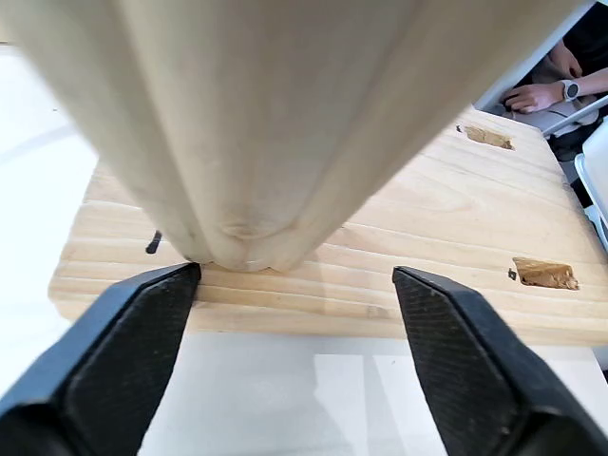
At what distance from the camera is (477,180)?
0.160m

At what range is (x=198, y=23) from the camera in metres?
0.030

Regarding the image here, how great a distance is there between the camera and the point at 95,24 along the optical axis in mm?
32

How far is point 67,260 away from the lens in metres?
0.092

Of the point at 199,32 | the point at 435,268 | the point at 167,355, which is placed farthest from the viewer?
the point at 435,268

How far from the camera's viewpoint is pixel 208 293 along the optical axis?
94 mm

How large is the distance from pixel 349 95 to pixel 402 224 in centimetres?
10.0

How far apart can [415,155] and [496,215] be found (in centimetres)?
14.0

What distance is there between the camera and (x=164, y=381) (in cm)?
7.6

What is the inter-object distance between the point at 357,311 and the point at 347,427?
0.063 meters

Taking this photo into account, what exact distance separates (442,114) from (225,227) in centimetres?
4.9

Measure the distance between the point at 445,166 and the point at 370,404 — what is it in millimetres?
127

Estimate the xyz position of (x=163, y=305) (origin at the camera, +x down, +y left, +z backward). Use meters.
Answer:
(0.015, 0.036, -0.075)

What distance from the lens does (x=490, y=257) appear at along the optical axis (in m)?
0.146

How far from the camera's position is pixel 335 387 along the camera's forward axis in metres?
0.142

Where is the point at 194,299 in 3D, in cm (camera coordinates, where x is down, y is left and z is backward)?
(1.6, 3.5, -9.2)

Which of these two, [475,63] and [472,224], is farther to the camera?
[472,224]

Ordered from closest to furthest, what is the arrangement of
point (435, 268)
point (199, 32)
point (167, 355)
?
point (199, 32) < point (167, 355) < point (435, 268)

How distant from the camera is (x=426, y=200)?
13.9 centimetres

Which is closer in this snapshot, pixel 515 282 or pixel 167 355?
pixel 167 355

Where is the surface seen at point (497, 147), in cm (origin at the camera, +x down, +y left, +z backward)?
(-6.3, -12.1, -18.1)

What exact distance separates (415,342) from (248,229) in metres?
0.056

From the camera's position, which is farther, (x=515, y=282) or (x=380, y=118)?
(x=515, y=282)
